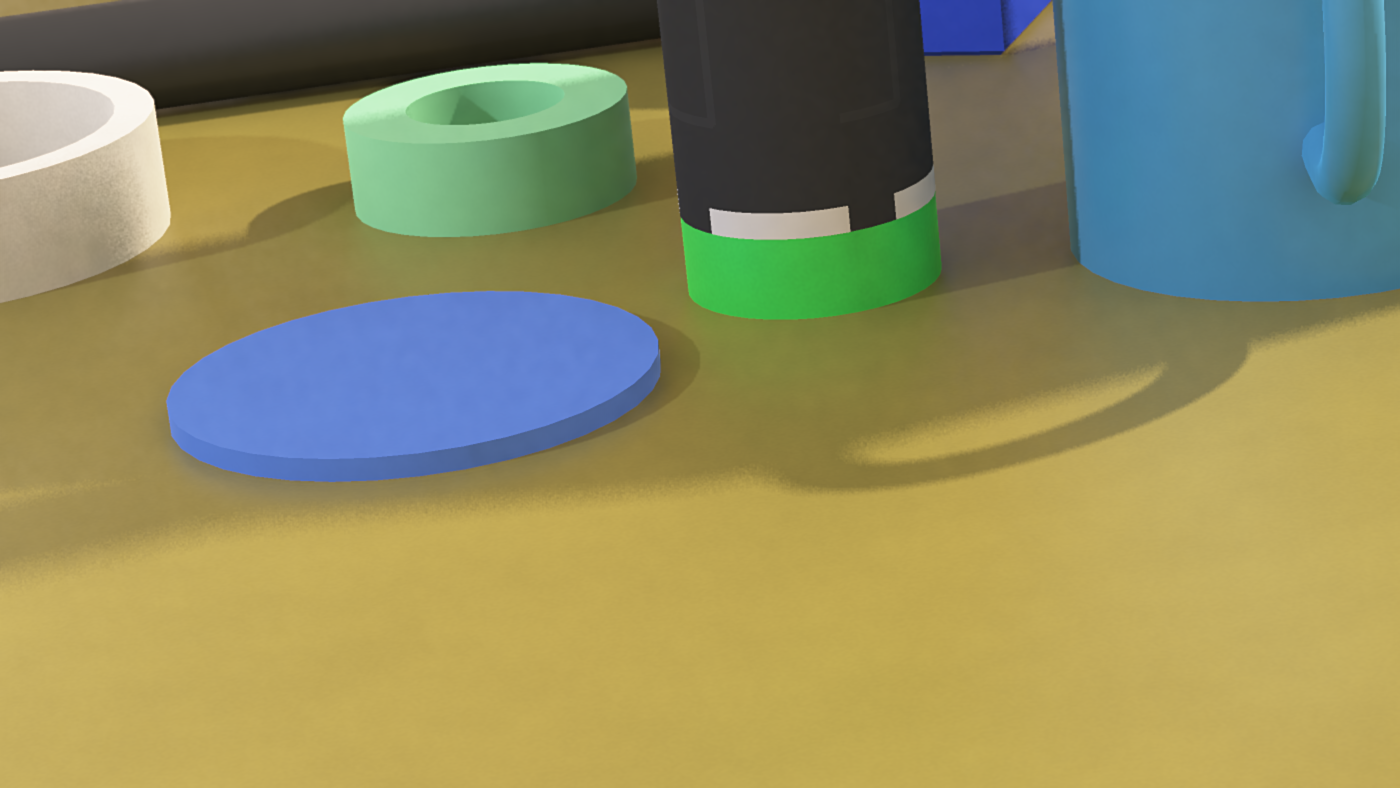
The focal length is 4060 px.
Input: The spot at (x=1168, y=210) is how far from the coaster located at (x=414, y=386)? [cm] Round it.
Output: About 13 centimetres
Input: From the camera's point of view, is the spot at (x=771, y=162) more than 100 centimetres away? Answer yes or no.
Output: No
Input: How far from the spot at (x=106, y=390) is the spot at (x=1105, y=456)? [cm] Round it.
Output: About 19 centimetres
